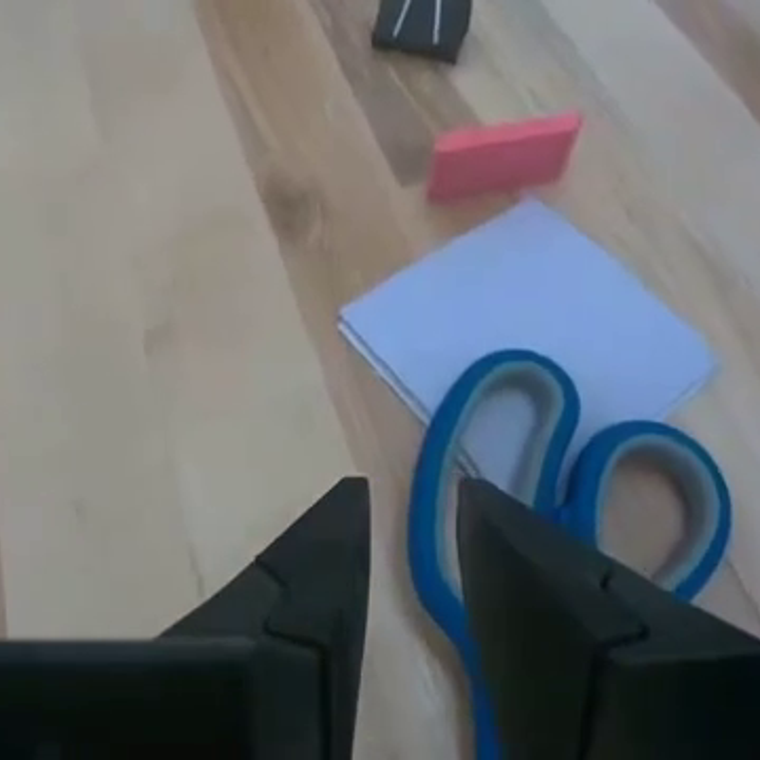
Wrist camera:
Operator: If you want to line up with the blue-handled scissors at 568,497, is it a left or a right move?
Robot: right
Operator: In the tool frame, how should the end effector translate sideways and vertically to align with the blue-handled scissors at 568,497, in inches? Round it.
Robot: right 2, down 1
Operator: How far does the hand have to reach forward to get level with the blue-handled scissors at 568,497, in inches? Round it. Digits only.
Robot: 2
